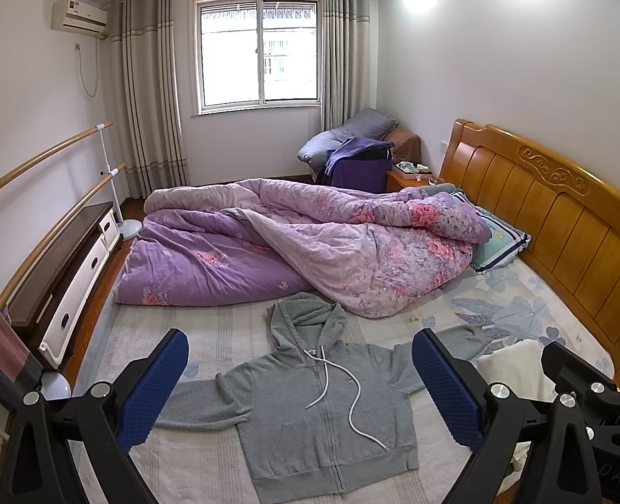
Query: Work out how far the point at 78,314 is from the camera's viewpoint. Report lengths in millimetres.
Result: 1299
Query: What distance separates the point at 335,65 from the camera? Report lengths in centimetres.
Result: 257.7
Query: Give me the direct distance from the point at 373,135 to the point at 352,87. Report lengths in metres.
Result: 0.873
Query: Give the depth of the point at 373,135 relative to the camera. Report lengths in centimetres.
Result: 241.9
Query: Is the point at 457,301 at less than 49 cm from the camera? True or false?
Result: false
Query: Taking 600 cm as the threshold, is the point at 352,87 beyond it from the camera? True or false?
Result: false
